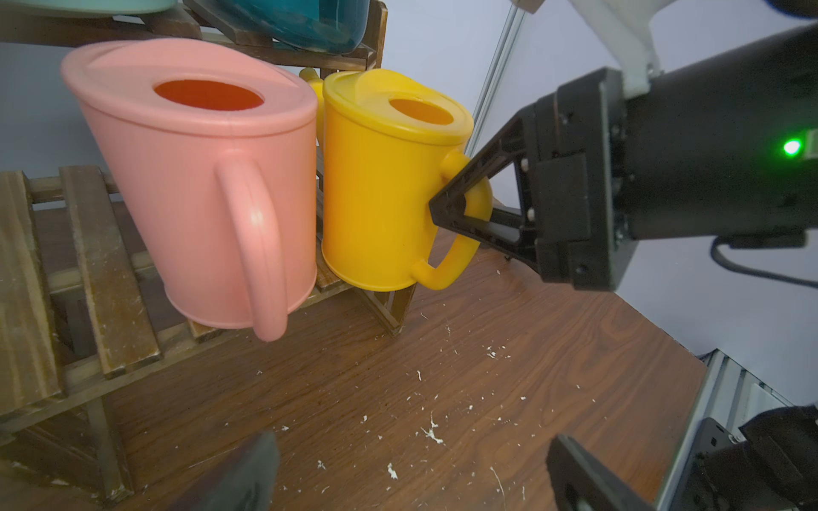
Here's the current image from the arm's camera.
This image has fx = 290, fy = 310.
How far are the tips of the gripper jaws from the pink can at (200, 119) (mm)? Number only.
130

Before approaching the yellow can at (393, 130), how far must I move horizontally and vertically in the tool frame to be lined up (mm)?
9 left, 84 up

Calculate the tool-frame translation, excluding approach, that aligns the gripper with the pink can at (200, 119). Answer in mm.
76 left, 89 up

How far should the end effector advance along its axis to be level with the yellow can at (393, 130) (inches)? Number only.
4.5

